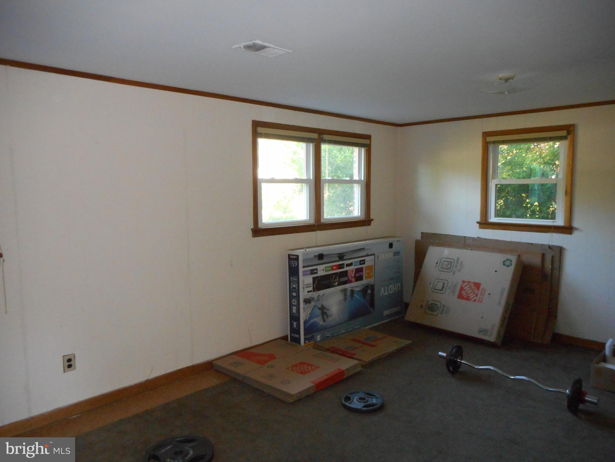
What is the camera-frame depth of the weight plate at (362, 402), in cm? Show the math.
Edge pixels: (341, 399), (383, 404)
True size across the view ≈ 29.9 cm
Size in the image = √((383 - 341)² + (404 - 399)²) = 42 px
Focal length ≈ 440 px
Distance = focal length · true size / size in the image = 440 · 29.9 / 42 = 313.2 cm
